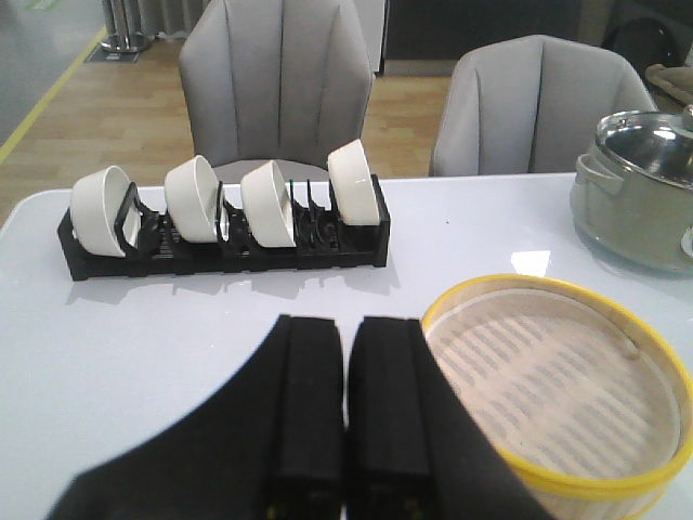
Depth estimate for point (x=117, y=501), please. (Unit: cm) Number only.
Answer: 6.1
Depth estimate for point (x=282, y=332), please. (Unit: cm) Number only.
Answer: 10.4
Depth estimate for point (x=640, y=159), please. (Unit: cm) Number only.
Answer: 74.9
Depth estimate for point (x=343, y=119), please. (Unit: cm) Number only.
Answer: 140.9
Depth estimate for point (x=396, y=306), please. (Unit: cm) Number only.
Answer: 65.9
